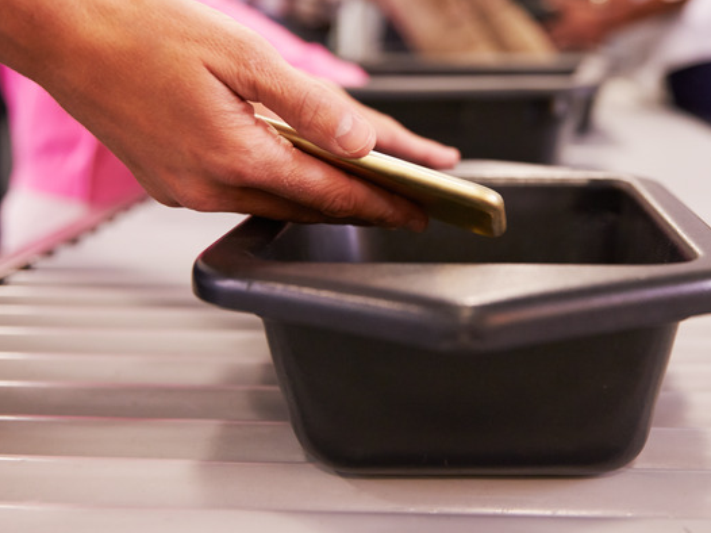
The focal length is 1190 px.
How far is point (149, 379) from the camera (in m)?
0.708
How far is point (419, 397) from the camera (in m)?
0.554
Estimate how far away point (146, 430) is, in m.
0.642
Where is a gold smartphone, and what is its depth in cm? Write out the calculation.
Location: (417, 186)
Edges: (257, 118), (503, 221)
Size in the image = √((503 - 257)² + (221 - 118)²) = 267 px
Physical size ≈ 13.4 cm
Depth = focal length · physical size / size in the image = 1190 · 13.4 / 267 = 59.7 cm
